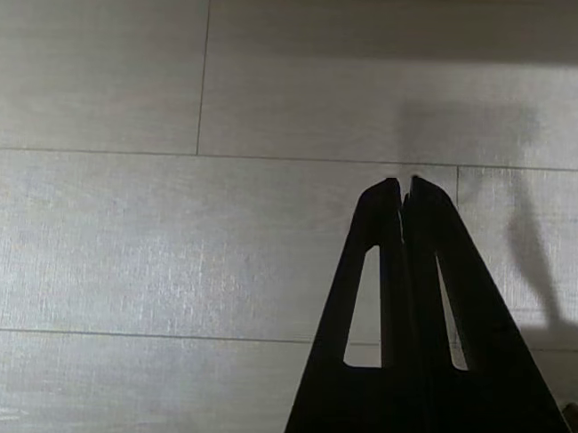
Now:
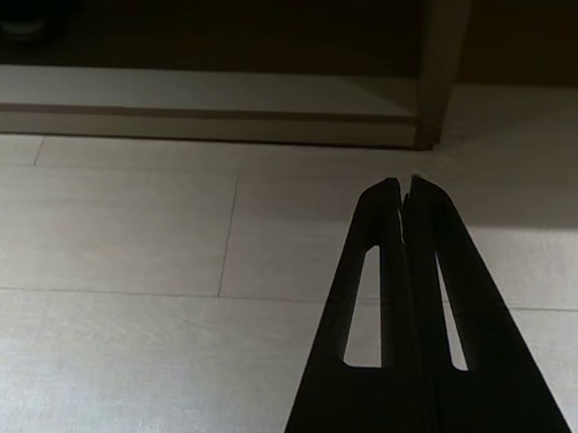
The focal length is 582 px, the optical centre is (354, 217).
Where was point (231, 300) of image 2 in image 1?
[212, 160]
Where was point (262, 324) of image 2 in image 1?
[251, 188]
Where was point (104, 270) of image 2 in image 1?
[57, 123]
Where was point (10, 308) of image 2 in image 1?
out of view
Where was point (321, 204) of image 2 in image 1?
[316, 34]
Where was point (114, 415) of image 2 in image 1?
[92, 293]
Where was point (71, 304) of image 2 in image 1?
[25, 165]
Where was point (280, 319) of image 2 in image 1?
[271, 182]
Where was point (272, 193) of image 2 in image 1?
[254, 18]
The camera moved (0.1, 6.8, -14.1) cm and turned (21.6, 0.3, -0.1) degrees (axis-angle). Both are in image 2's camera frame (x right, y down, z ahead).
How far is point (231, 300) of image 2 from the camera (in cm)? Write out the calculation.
Match in image 1: (212, 160)
Lens distortion: small
Corrected for the turn = (212, 160) rotated by (-21.6, -0.3, 0.1) degrees = (204, 384)
Parallax in y = 384 - 300 = 84 px
Pixels from centre = 384 - 217 = 167 px
Depth = (focal length * move down - pixels from centre * move ahead) / parallax = (582 * 6.8 - 167 * (-14.1)) / 84 = (3957.6 - (-2354.7)) / 84 = 6312.3 / 84 = 75.1 cm
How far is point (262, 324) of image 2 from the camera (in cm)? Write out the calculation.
Match in image 1: (251, 188)
Lens distortion: small
Corrected for the turn = (251, 188) rotated by (-21.6, -0.3, 0.1) degrees = (242, 414)
Parallax in y = 414 - 324 = 90 px
Pixels from centre = 414 - 217 = 197 px
Depth = (focal length * move down - pixels from centre * move ahead) / parallax = (582 * 6.8 - 197 * (-14.1)) / 90 = (3957.6 - (-2777.7)) / 90 = 6735.3 / 90 = 74.8 cm
